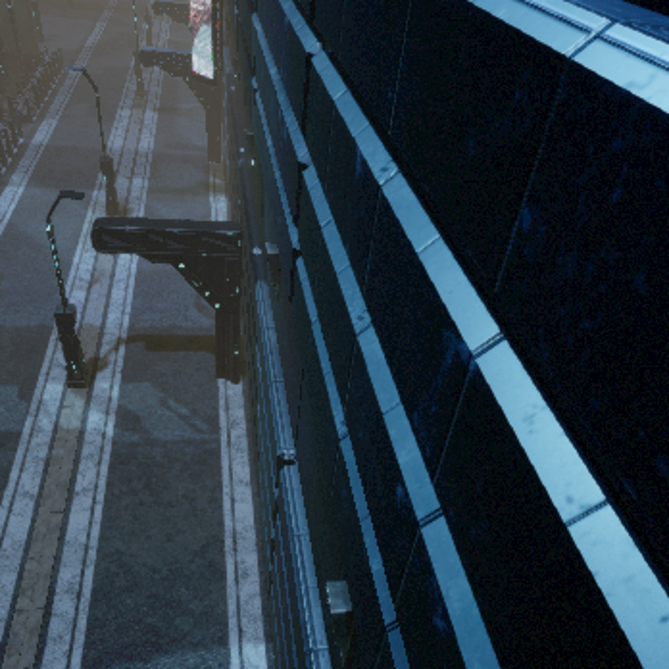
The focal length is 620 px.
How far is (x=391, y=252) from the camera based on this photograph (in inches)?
124

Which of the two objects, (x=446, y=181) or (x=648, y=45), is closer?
(x=648, y=45)

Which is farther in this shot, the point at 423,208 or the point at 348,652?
the point at 348,652

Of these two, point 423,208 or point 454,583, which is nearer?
point 454,583

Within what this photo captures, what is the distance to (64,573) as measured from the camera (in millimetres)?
12976

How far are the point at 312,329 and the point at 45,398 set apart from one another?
47.0ft

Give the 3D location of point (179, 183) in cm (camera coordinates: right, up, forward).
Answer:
(-730, 698, 3065)

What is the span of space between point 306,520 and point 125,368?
42.2 feet

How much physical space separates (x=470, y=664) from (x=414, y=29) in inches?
104

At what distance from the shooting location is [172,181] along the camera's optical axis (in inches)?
1209

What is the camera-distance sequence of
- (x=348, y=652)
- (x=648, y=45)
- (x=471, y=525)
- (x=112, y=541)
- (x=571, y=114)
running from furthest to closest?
(x=112, y=541) → (x=348, y=652) → (x=471, y=525) → (x=571, y=114) → (x=648, y=45)

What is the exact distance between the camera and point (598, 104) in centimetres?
149

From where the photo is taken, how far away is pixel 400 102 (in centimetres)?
302

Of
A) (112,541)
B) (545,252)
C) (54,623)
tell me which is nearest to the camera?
(545,252)

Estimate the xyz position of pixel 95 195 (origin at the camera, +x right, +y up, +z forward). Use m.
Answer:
(-10.50, 5.95, 28.50)

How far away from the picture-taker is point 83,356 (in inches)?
703

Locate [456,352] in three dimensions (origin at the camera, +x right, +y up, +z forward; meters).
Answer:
(0.46, -0.08, 2.30)

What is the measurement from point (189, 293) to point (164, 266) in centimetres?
213

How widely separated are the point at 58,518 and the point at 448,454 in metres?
14.1

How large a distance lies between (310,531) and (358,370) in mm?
3926

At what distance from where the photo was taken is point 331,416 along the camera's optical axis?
4.70m

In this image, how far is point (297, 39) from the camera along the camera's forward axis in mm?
6328

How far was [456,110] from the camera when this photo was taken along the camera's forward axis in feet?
7.71
